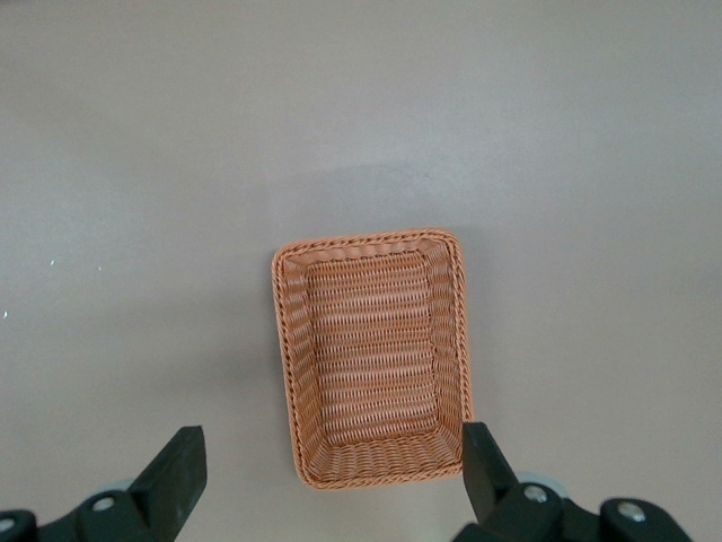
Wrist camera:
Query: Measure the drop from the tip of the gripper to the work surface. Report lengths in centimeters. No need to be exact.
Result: 46 cm.
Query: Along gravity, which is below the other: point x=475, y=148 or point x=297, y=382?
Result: Point x=475, y=148.
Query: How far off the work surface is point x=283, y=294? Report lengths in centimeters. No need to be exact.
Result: 5 cm.
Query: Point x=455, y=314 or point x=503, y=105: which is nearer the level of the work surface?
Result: Point x=503, y=105.
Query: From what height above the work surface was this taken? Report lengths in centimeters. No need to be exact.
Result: 61 cm.
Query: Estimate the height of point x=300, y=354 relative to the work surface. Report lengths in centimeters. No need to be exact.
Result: 3 cm.
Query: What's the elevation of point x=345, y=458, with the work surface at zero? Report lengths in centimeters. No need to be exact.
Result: 3 cm.
